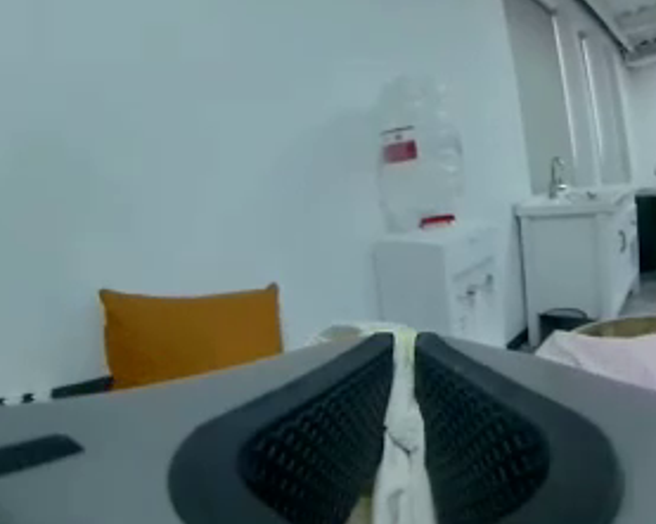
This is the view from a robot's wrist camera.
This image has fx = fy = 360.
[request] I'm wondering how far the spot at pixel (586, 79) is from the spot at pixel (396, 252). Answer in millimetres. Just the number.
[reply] 3413
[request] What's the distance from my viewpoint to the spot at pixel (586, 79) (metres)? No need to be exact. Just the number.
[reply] 2.71
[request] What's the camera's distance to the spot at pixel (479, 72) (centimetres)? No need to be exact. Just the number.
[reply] 148
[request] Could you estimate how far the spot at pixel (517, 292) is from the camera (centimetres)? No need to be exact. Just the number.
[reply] 173
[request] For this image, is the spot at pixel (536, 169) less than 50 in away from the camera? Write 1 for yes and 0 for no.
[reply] 0
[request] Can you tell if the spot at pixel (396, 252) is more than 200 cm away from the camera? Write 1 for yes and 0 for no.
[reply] 0
